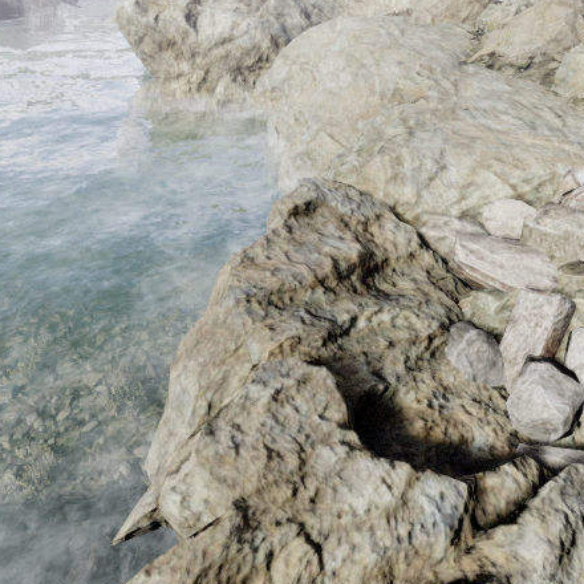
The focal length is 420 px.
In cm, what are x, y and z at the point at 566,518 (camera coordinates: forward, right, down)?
(199, 138, 114)

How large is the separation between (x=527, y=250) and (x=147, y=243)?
23.9 feet

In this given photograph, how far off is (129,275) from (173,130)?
430 centimetres

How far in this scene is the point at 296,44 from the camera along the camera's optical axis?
922cm

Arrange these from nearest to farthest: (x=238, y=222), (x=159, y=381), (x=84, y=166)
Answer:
(x=159, y=381), (x=238, y=222), (x=84, y=166)

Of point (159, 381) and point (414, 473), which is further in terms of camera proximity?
point (159, 381)

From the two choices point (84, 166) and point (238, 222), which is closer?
point (238, 222)

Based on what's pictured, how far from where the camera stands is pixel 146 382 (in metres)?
4.63

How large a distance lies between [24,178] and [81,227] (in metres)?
3.05

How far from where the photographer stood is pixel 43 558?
3.20 meters

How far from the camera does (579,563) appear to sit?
6.20ft

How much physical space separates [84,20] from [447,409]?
3438cm

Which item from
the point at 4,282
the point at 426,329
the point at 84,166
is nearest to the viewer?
the point at 426,329

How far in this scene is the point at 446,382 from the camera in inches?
113

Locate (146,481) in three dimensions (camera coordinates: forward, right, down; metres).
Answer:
(3.38, -1.17, 1.54)

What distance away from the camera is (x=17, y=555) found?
3.25 m

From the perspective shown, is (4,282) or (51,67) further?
(51,67)

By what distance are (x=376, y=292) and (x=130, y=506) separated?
264 centimetres

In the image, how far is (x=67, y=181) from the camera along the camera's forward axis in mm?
10734

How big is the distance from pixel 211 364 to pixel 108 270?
5.83 m

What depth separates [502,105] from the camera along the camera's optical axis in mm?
5106

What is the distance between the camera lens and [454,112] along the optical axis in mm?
5064

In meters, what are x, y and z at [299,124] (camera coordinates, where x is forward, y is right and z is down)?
(7.43, 0.15, -2.80)
